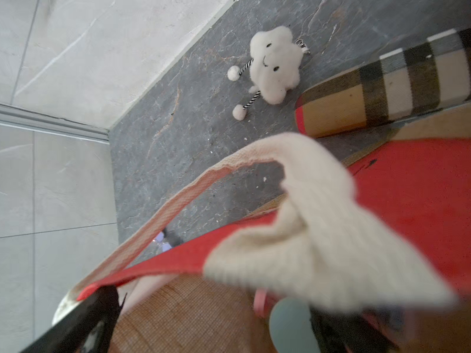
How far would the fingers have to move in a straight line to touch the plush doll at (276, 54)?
257 millimeters

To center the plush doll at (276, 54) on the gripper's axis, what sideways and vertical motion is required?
72 millimeters to the right / 105 millimeters up

